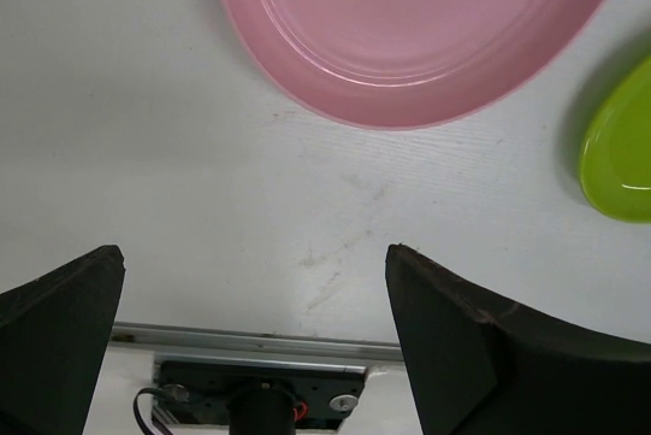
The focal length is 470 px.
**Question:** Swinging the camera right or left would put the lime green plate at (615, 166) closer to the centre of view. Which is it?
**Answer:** right

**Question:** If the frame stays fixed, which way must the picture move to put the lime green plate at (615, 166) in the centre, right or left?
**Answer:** left

